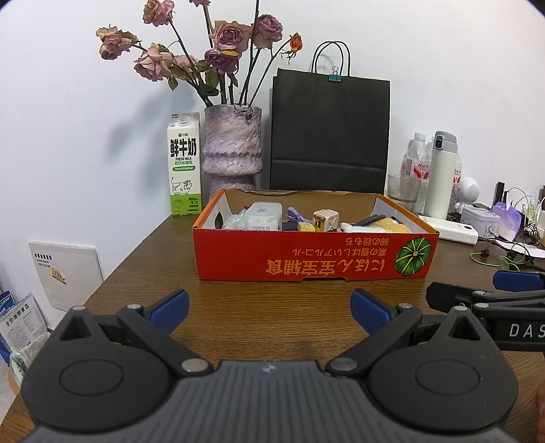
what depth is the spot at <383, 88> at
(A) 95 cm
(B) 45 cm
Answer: (B)
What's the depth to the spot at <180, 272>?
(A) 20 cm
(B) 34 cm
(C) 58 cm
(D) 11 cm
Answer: (B)
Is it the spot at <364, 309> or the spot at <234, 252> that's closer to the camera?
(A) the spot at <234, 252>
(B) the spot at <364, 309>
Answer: (B)
